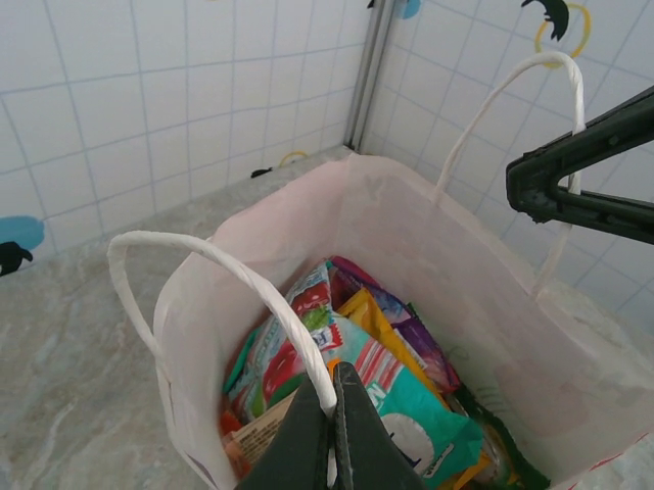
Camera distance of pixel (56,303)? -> around 0.445 m
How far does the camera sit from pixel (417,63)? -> around 0.716 m
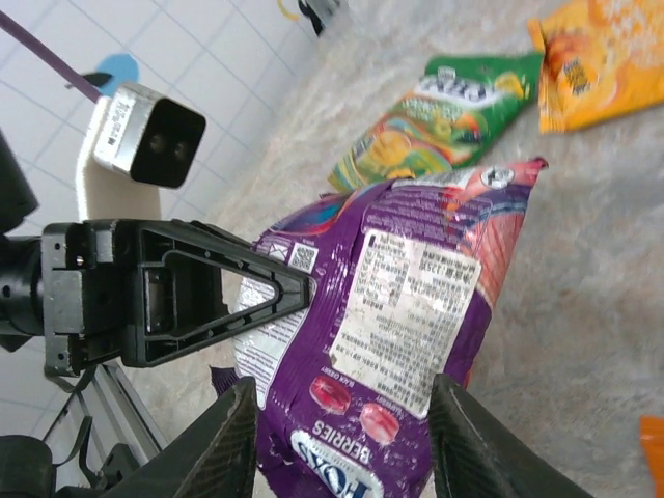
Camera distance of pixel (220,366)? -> around 0.386 m
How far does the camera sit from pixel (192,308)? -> around 0.203 m
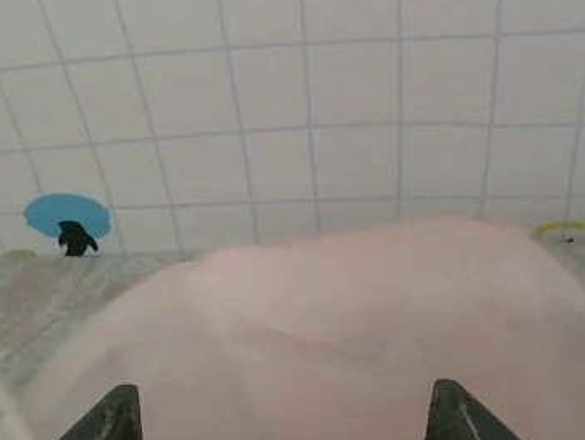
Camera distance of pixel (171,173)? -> around 0.594 m
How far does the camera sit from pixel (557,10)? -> around 0.466 m
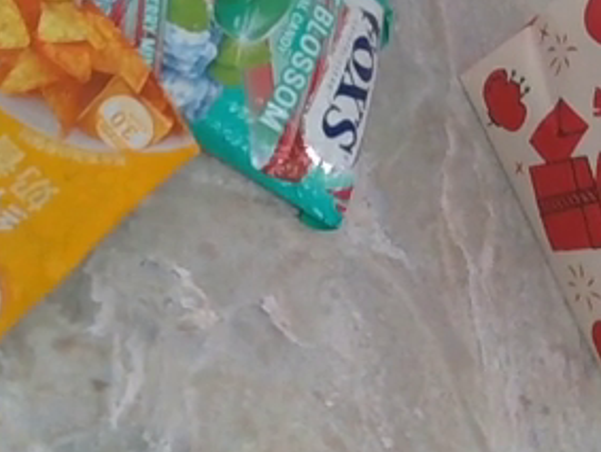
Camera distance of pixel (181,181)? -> around 0.329 m
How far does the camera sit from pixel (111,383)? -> around 0.276 m
